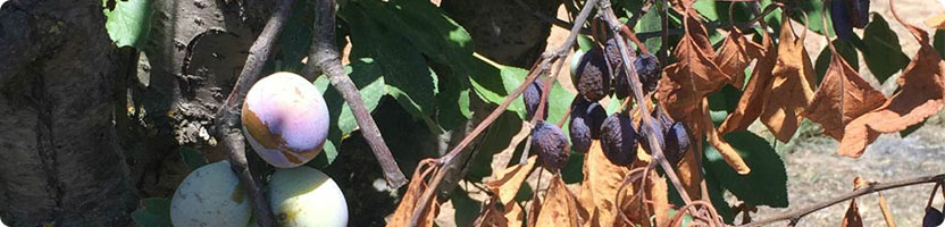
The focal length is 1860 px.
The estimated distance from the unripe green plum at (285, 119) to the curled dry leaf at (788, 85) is twenty-three centimetres.
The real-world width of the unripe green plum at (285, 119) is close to four centimetres.
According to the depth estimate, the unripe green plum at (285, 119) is seventy-eight centimetres from the camera.
